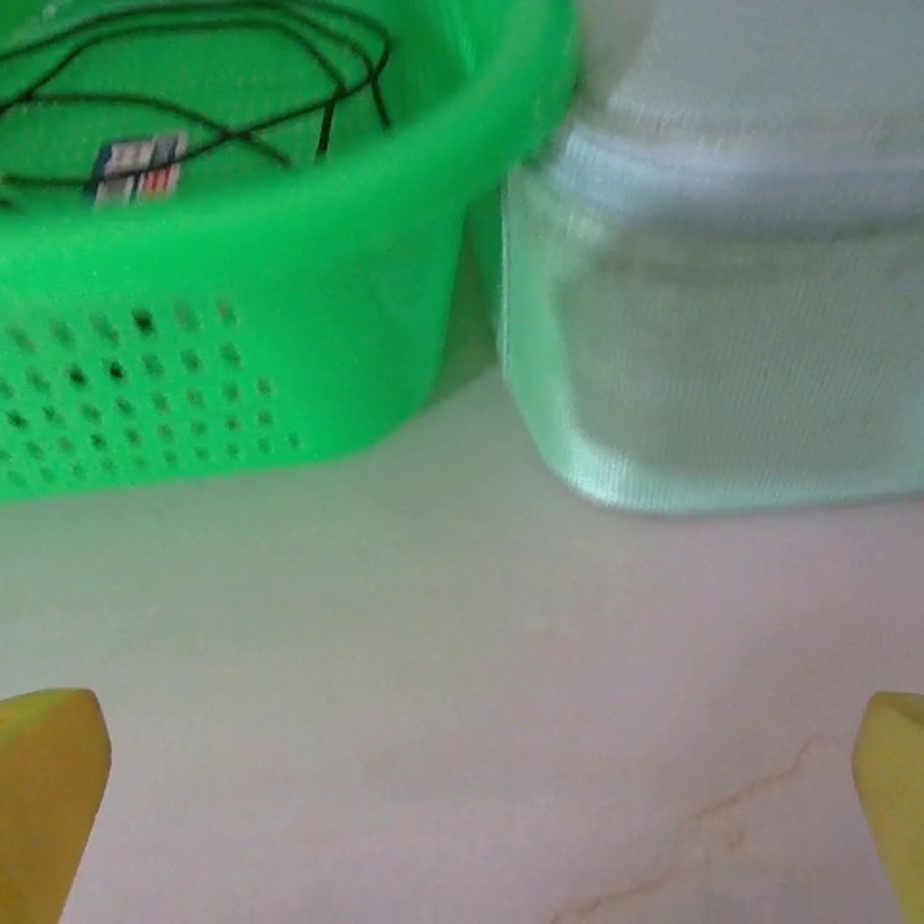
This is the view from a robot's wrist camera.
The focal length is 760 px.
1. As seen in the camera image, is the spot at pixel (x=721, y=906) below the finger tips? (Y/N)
Y
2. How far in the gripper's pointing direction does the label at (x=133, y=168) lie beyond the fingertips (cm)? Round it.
23
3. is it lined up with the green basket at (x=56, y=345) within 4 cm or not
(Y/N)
N
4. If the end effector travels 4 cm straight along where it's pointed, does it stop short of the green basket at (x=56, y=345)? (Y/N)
Y
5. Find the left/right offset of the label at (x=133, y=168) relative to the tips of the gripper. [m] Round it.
left: 0.13
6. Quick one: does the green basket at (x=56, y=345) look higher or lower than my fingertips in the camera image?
higher
